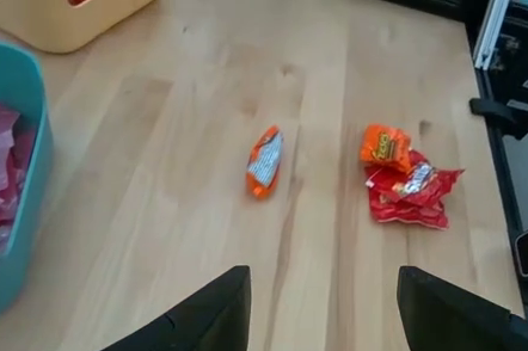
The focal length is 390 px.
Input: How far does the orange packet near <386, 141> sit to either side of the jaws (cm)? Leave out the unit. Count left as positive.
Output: -8.5
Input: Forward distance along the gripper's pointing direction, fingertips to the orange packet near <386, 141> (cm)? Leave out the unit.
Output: 31.9
